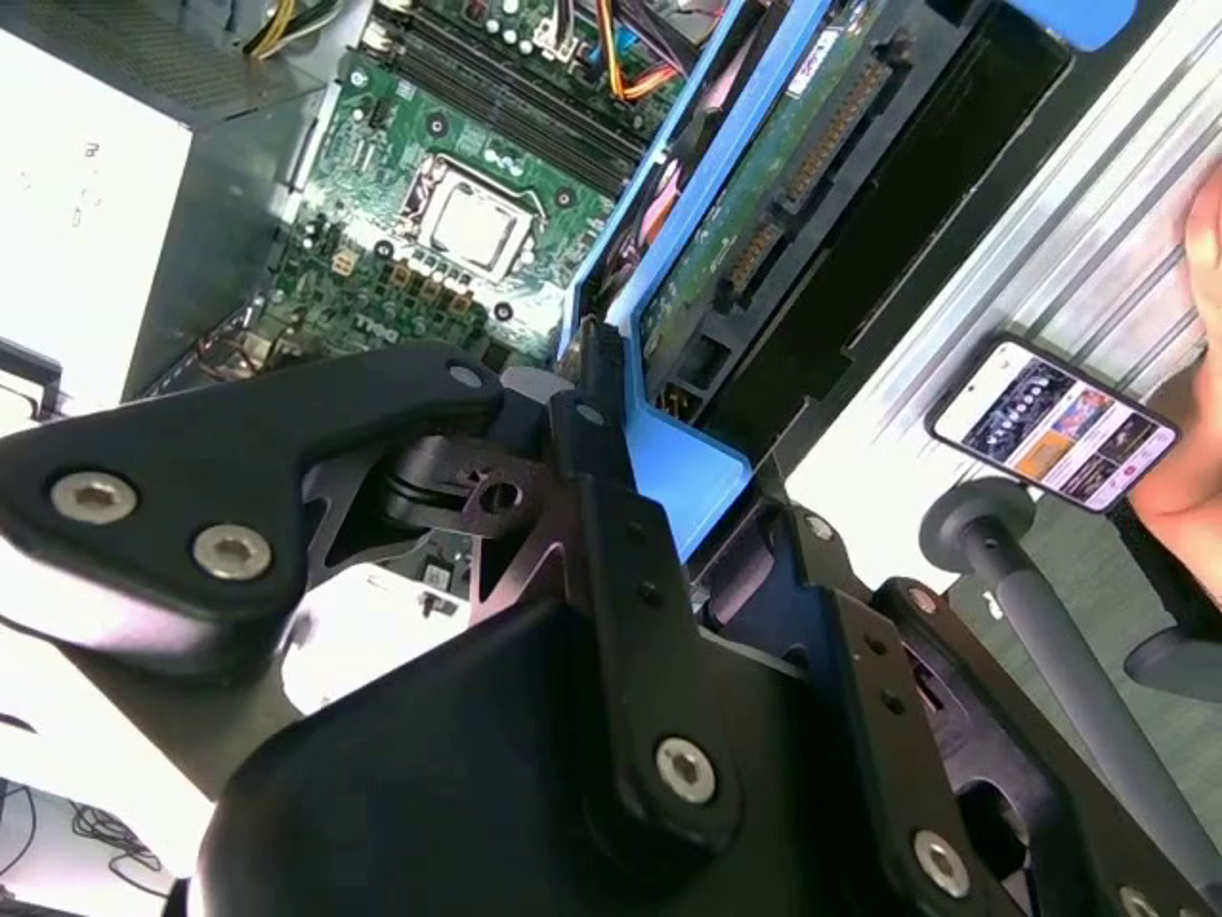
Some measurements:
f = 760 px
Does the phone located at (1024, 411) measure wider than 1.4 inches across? Yep.
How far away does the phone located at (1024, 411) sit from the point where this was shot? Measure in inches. Roughly 19.0 inches.
